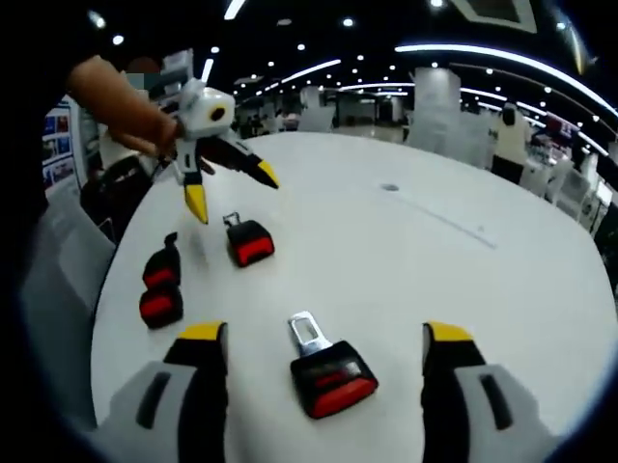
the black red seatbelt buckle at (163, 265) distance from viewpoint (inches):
8
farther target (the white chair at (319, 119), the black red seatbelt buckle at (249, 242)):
white chair
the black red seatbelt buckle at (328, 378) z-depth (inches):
4
